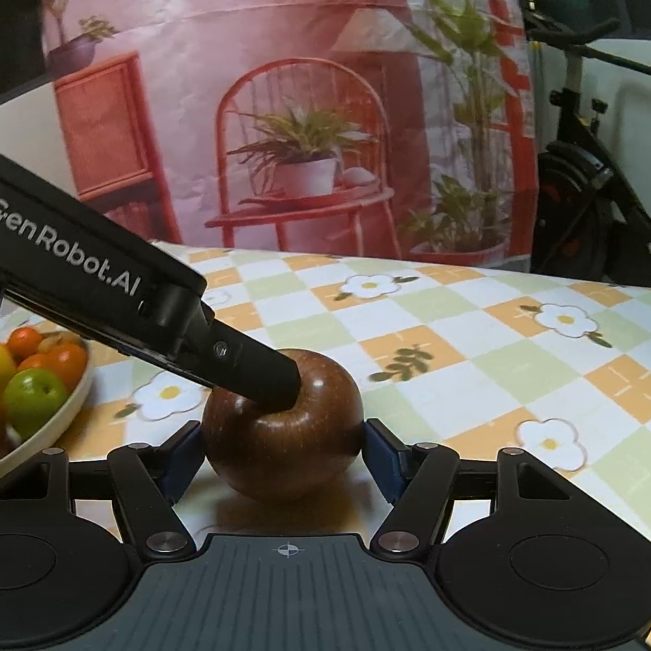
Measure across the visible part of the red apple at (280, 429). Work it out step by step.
True size ~ 5.6 cm
Edge pixels: (214, 468), (356, 386)
Size in pixels = sqrt((356 - 214)**2 + (468 - 386)**2) = 164 px
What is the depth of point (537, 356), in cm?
21.9
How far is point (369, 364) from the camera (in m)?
0.248
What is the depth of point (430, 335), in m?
0.266
